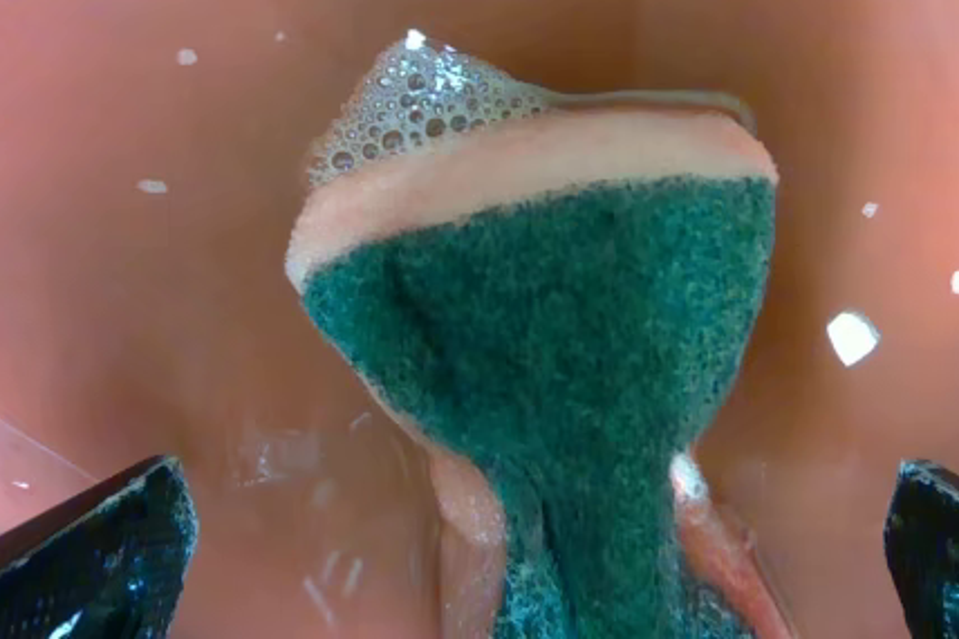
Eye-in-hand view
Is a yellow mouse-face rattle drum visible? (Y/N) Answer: N
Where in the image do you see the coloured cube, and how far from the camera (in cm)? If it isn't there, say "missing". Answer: missing
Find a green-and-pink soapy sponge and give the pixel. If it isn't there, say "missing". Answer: (554, 326)
